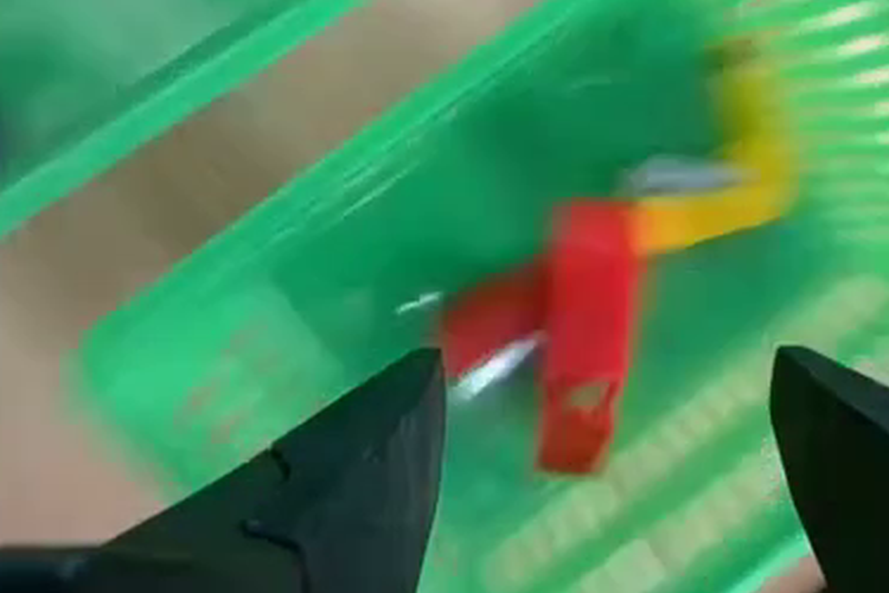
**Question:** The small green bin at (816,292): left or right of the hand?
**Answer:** right

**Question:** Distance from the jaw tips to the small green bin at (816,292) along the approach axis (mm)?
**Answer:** 86

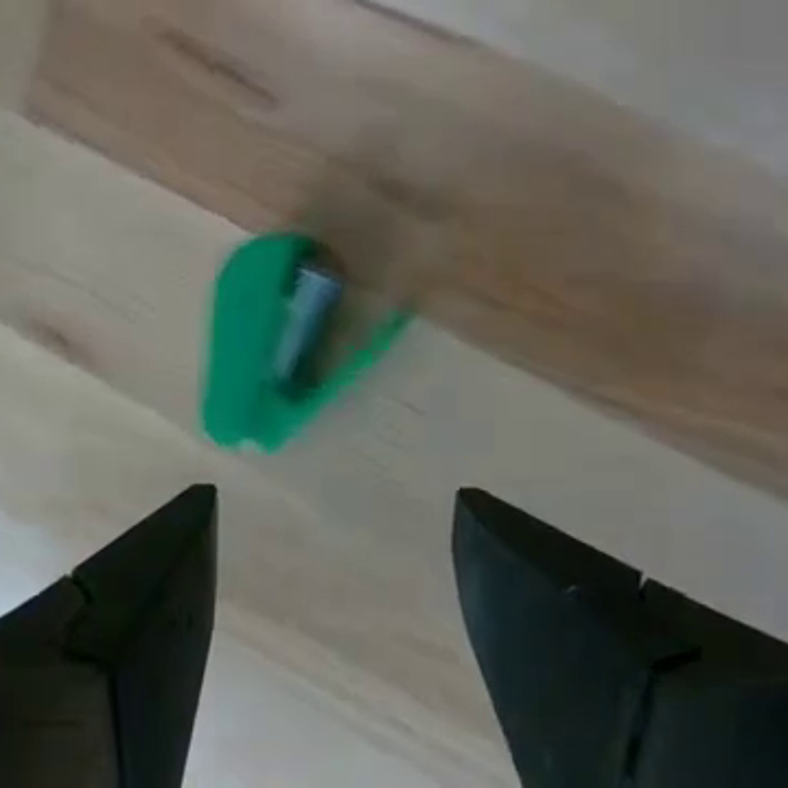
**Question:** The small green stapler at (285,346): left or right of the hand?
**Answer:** left

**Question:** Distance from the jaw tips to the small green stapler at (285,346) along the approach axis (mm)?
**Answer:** 22

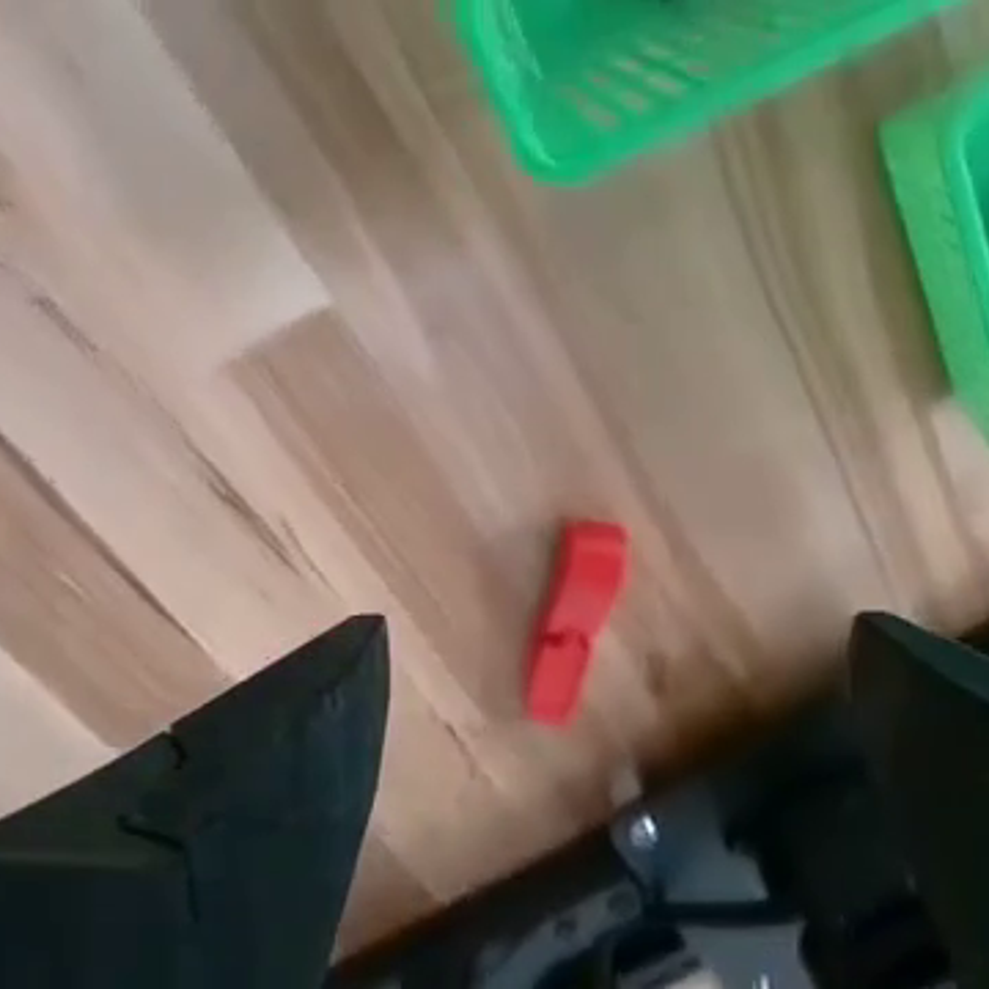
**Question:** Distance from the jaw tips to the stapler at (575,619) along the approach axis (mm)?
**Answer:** 149

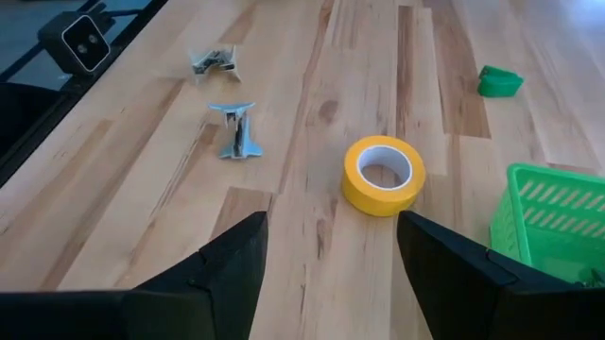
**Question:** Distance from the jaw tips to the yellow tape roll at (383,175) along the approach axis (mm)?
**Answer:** 146

